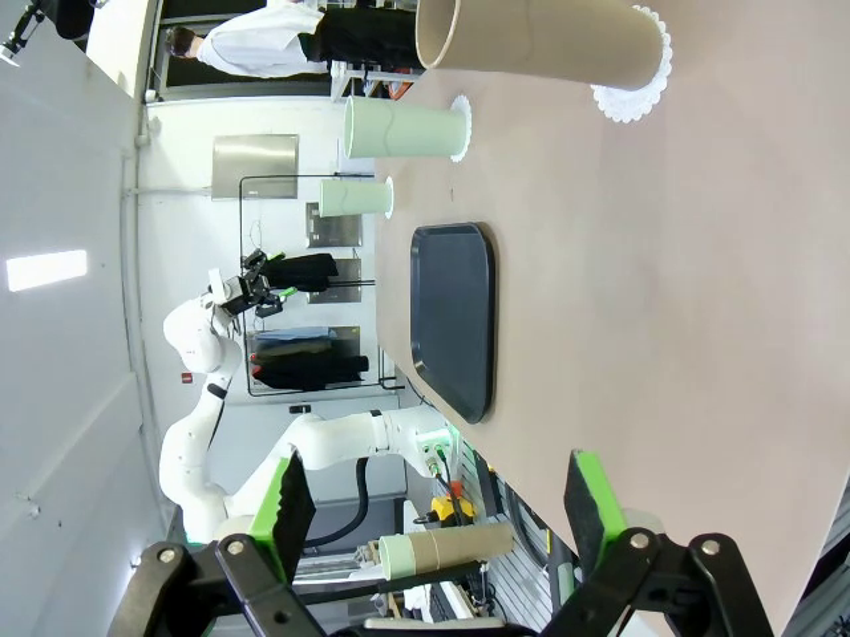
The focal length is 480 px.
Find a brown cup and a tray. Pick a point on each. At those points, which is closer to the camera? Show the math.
Brown cup: at (545, 40), depth ≈ 24.4 cm
Tray: at (454, 320), depth ≈ 70.3 cm
Comparison: 24.4 < 70.3
Answer: brown cup
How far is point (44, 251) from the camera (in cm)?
216.2
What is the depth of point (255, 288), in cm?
103.4
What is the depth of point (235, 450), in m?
4.449
